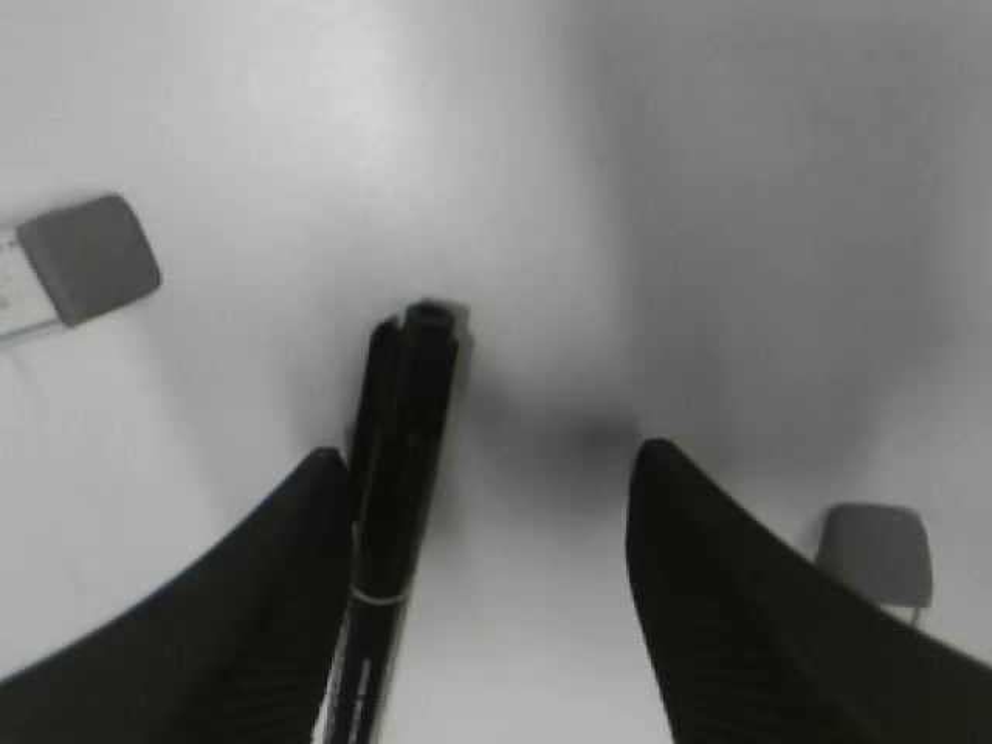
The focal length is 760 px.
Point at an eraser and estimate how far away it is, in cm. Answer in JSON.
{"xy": [78, 264], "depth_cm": 10.5}
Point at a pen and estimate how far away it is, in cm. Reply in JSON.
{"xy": [411, 355], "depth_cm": 11.3}
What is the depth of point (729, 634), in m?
0.078
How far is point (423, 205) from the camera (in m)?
0.110
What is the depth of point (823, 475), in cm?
12.7
